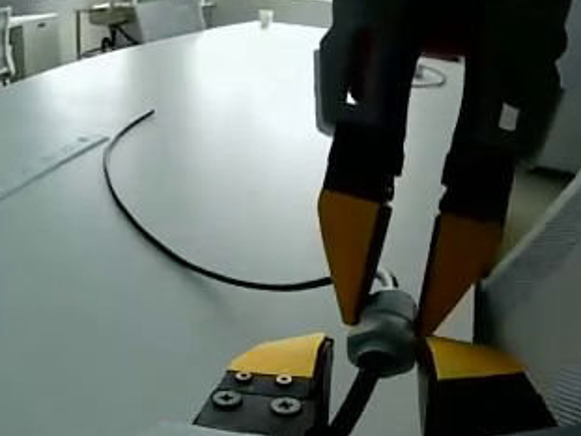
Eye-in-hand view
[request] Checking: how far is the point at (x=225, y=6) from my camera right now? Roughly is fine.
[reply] 2.57 m
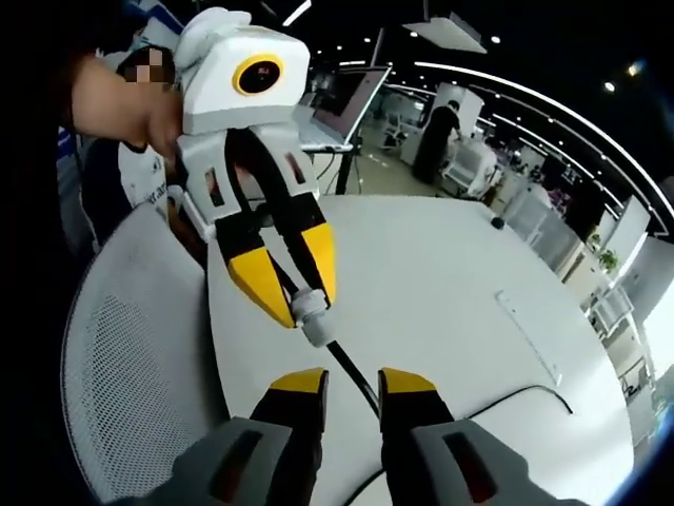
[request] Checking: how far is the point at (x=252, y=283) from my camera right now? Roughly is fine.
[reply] 0.11 m
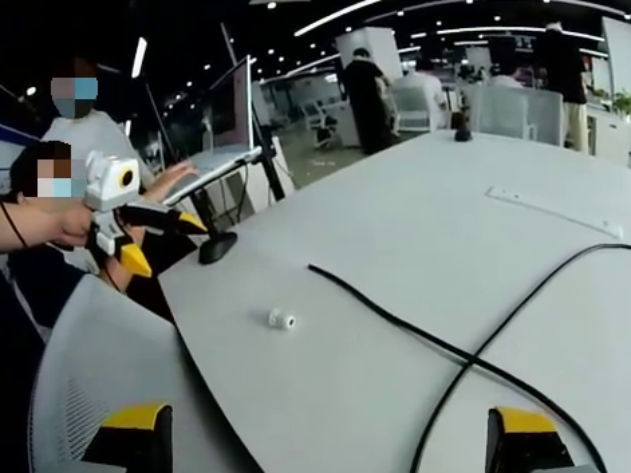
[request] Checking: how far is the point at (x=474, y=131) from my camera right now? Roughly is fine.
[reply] 1.07 m
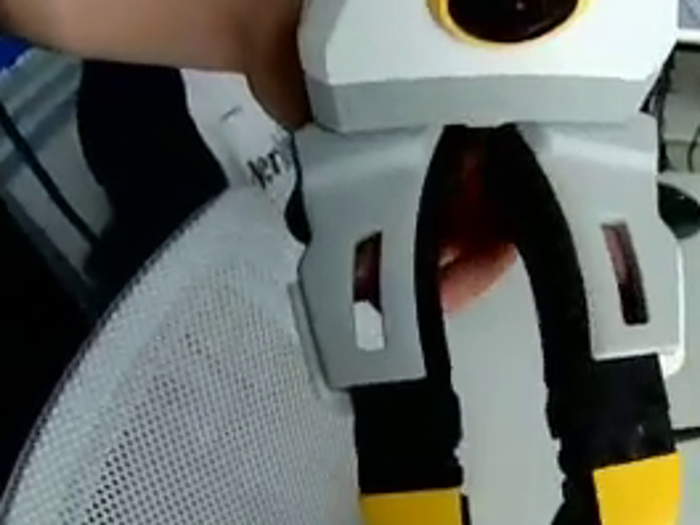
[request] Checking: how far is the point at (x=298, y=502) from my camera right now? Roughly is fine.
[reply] 0.26 m
